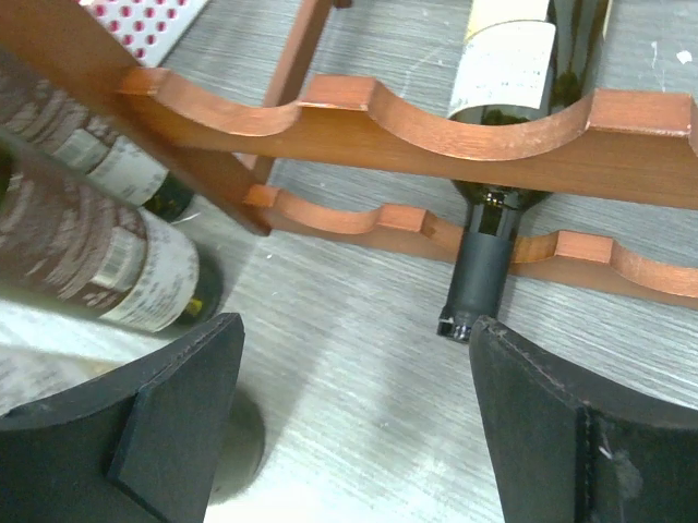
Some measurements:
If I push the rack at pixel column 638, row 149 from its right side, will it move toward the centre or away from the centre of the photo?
toward the centre
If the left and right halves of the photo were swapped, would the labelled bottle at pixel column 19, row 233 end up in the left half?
no
